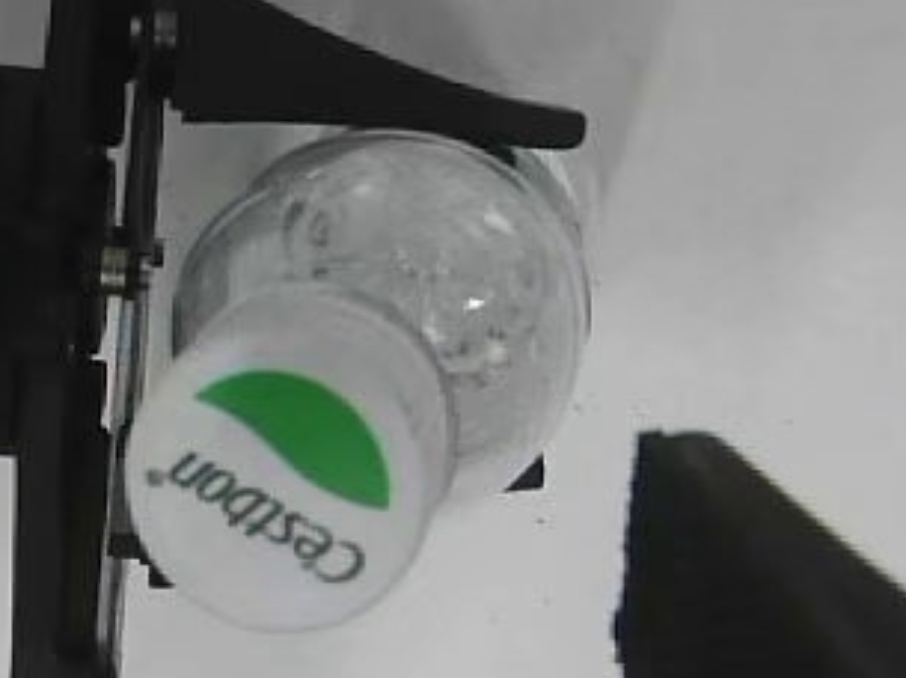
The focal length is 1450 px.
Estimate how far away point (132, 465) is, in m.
0.143
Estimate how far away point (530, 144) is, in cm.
23.6
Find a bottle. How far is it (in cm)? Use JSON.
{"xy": [384, 310], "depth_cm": 14.7}
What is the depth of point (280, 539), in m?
0.140
